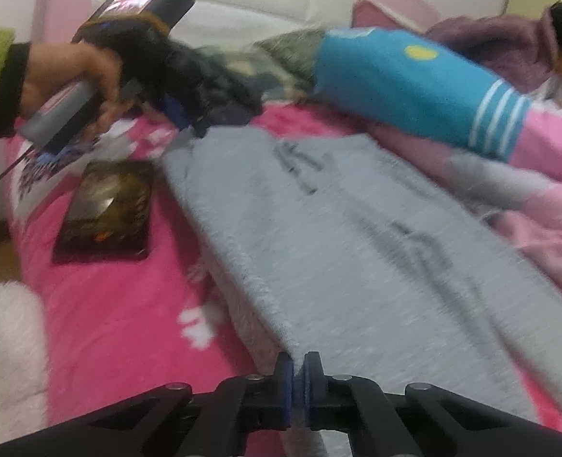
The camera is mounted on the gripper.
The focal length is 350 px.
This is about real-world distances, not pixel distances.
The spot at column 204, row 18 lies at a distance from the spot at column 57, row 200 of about 769 millimeters.
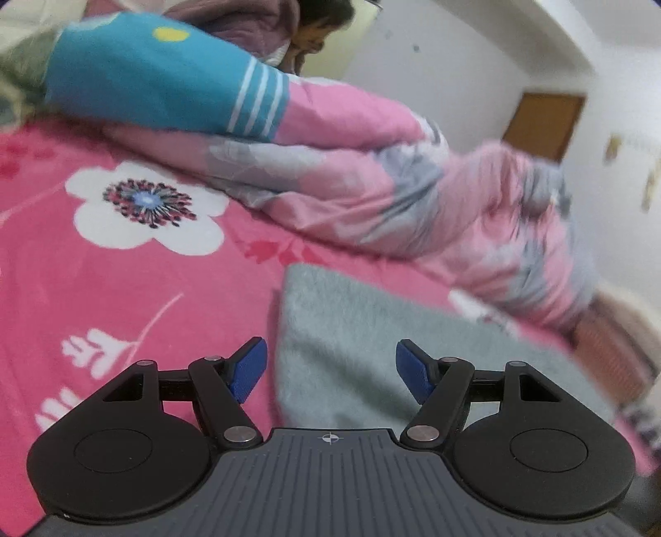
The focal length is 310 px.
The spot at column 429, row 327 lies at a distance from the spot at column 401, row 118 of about 468 millimeters.
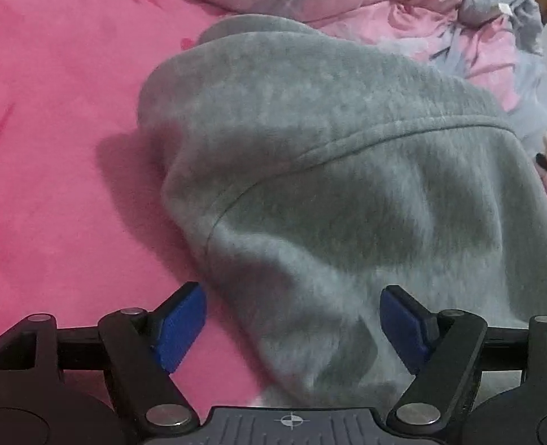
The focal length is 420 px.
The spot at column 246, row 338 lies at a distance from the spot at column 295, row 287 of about 38 millimeters.
